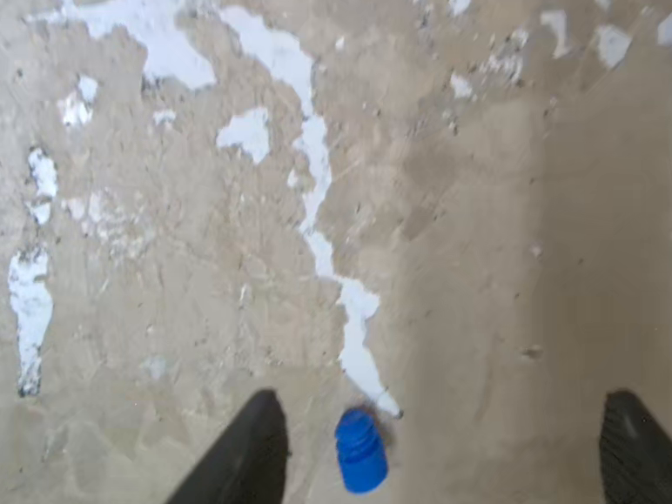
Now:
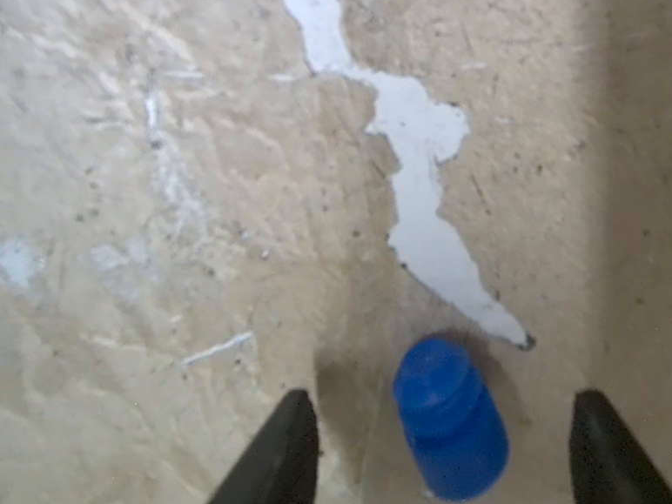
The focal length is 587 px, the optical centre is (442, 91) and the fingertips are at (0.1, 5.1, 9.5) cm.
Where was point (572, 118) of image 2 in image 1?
[424, 300]
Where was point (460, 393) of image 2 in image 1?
[365, 437]
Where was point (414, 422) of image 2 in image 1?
[342, 450]
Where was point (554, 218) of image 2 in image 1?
[415, 347]
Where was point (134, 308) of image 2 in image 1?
[208, 393]
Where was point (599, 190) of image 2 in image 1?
[435, 334]
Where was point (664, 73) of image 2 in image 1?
[463, 280]
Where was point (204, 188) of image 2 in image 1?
[257, 330]
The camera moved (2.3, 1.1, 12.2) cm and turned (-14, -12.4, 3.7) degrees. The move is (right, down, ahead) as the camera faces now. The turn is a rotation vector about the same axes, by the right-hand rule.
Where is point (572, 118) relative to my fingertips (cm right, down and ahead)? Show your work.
In image 1: (424, 300)
Lens distortion: small, but non-square pixels can throw off triangulation
Estimated depth ≈ 8.9 cm
Right of the camera = (x - centre x) · depth / focal length = (572 - 442) · 8.9 / 587 = 2.0 cm
Down from the camera = (y - centre y) · depth / focal length = (118 - 91) · 8.9 / 587 = 0.4 cm
From the fingertips = (right, down, depth) - fingertips = (2.0, 0.4, 8.9) - (0.1, 5.1, 9.5) = (1.9, -4.7, -0.6) cm
Between the fingers? no
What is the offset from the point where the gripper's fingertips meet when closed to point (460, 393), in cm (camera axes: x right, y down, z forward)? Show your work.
In image 1: (365, 437)
Lens distortion: small, but non-square pixels can throw off triangulation
Estimated depth ≈ 9.3 cm
Right of the camera ≈ 0.3 cm
Down from the camera ≈ 4.5 cm
From the fingertips = (right, down, depth) - fingertips = (0.3, 4.5, 9.3) - (0.1, 5.1, 9.5) = (0.2, -0.6, -0.2) cm
Between the fingers? yes
